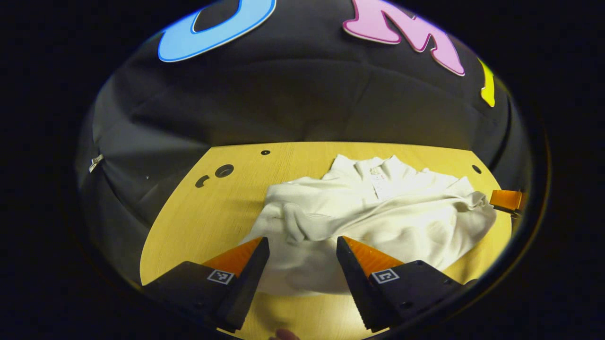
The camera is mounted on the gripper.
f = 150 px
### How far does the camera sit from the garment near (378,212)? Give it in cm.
19.8

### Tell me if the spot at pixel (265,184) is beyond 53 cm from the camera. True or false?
False

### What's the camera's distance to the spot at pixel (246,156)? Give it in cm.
40.8

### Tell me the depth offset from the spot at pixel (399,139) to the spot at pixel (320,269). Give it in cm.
-23.9

